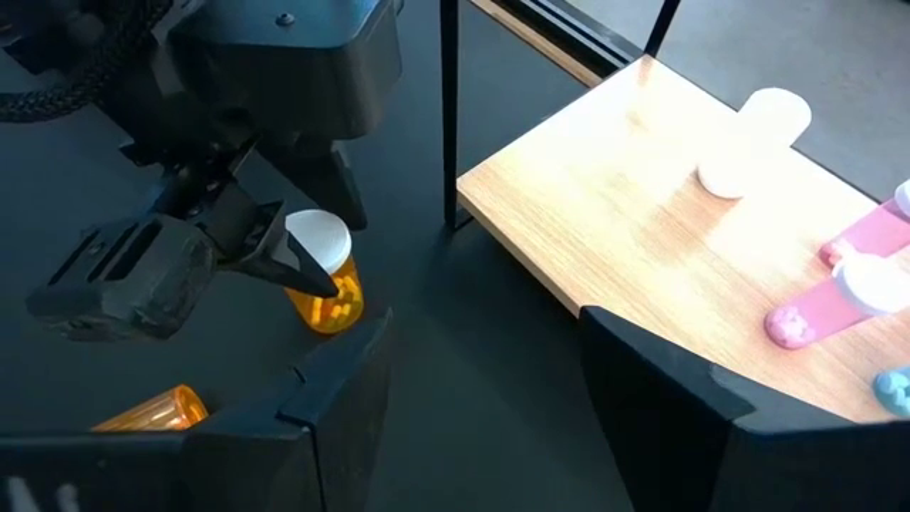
claw tip to the orange bottle at pixel x=336, y=309 distance	18.3 cm.
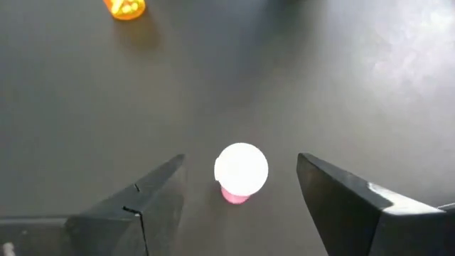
claw tip to the white cap at pixel x=242, y=171 distance	1.0 cm.
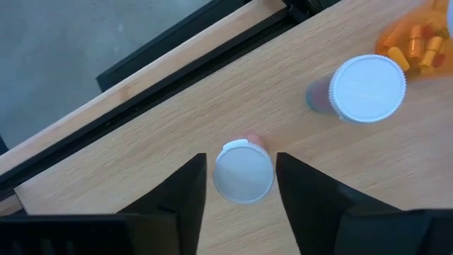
claw tip to the pink white-capped medicine bottle at pixel x=243, y=172 distance	1.1 cm.
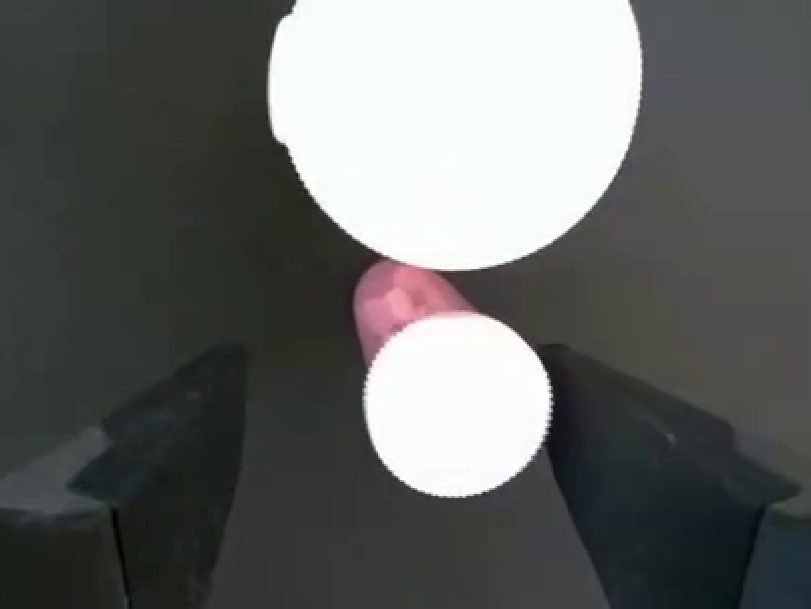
claw tip to the small pink bottle at pixel x=456, y=399 distance	2.4 cm.
